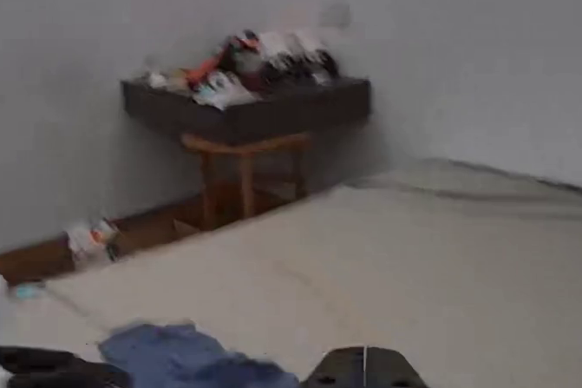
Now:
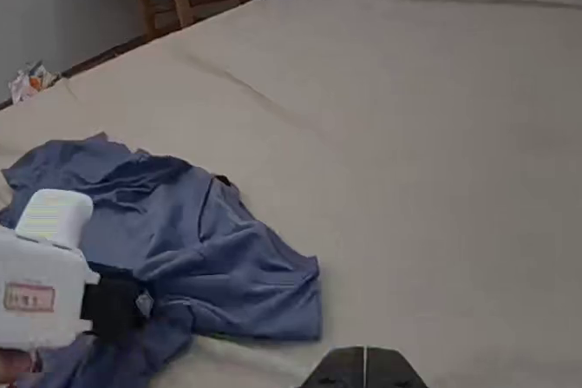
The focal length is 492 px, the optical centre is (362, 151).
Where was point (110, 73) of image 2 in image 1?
[190, 258]
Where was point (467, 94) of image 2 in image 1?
[519, 315]
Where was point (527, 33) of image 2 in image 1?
[568, 250]
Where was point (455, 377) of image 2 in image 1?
out of view
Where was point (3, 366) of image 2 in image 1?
out of view
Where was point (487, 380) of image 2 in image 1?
out of view
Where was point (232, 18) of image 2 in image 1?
[300, 216]
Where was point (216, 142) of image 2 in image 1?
[302, 349]
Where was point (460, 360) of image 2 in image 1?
out of view
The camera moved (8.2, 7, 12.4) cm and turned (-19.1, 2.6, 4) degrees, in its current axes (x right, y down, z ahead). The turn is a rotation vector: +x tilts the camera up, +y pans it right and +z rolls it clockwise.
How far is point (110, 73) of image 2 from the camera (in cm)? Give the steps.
Same point in image 1: (190, 258)
Lens distortion: too large to triangulate
Depth by eye ≈ 85.6 cm
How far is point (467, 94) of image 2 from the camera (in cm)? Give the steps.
Same point in image 1: (519, 315)
Lens distortion: too large to triangulate
Depth by eye ≈ 70.3 cm
